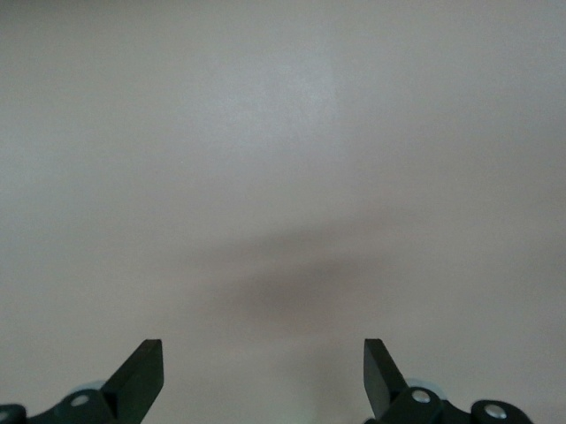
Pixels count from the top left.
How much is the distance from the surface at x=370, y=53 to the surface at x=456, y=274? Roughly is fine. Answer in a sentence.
It comes to 40 cm.
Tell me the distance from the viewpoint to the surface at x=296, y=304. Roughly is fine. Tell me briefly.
Maybe 61 cm.
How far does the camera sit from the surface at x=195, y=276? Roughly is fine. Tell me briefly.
Approximately 60 cm.
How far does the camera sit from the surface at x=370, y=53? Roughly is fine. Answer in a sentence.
The depth is 54 cm.
